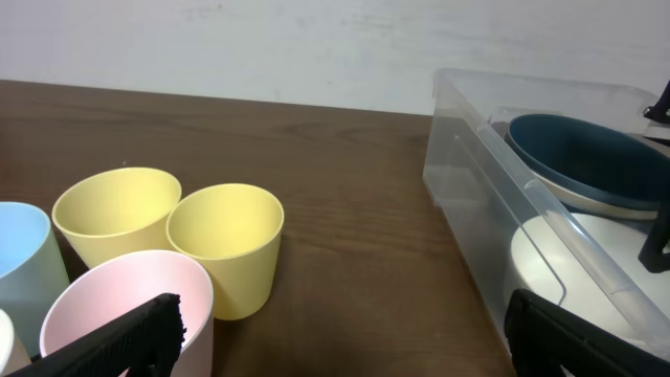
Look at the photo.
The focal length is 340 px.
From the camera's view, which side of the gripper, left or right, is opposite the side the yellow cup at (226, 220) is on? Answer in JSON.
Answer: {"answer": "right"}
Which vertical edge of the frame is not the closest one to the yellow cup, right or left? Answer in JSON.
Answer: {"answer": "right"}
